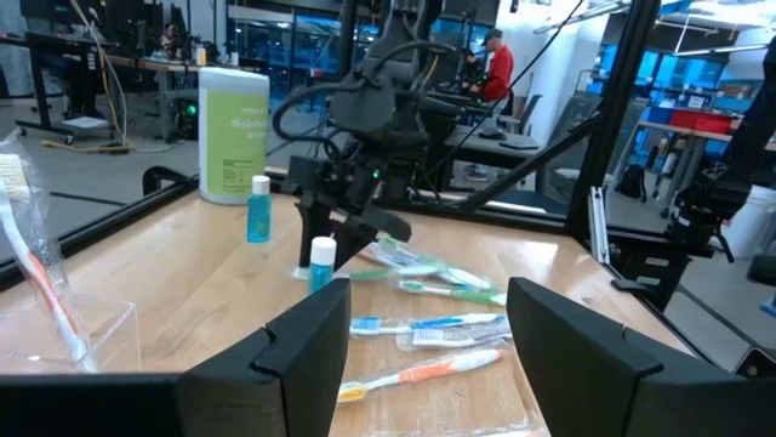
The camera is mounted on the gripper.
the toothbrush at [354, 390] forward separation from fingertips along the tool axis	152 mm
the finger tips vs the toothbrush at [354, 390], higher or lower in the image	higher
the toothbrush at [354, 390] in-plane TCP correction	left: 40 mm, down: 178 mm
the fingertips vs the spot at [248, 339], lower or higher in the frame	higher
